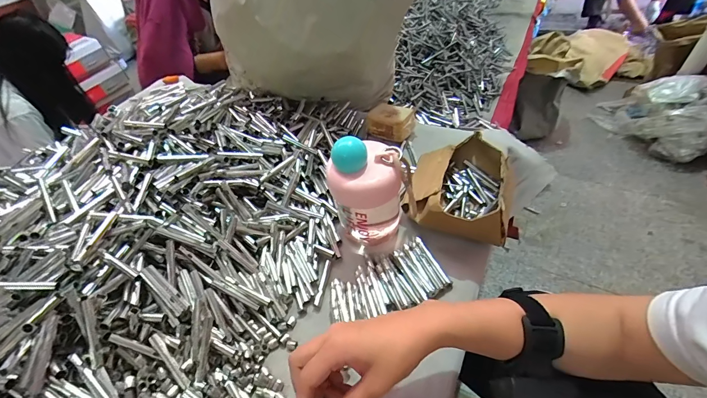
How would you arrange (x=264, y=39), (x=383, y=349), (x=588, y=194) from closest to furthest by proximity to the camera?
(x=383, y=349) < (x=264, y=39) < (x=588, y=194)

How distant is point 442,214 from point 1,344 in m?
0.466

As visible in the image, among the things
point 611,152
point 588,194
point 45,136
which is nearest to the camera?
point 45,136

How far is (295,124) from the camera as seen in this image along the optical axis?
0.646m

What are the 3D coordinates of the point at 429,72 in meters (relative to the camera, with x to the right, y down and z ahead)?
(0.233, -0.386, 1.026)

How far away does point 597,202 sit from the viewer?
134.8cm

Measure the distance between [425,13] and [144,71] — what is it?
1.024 meters

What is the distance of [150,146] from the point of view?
0.490 m

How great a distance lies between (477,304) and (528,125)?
60.85 inches

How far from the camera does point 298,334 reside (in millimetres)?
405

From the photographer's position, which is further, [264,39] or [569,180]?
[569,180]

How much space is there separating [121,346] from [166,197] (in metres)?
0.176

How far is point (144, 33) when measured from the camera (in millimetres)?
1124

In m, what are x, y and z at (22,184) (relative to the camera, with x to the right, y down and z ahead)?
(-0.447, -0.019, 0.453)

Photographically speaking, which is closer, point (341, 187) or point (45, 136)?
point (341, 187)

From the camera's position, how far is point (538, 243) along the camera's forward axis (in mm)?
1225

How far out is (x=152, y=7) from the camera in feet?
3.463

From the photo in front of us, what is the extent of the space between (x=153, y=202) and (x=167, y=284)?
119 mm

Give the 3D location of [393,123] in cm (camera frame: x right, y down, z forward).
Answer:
(7.2, -13.6, 60.8)

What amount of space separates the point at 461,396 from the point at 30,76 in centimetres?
159.7

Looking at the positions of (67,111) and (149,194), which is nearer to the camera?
(149,194)

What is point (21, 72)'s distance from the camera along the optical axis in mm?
1144

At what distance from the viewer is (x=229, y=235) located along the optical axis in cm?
44.9
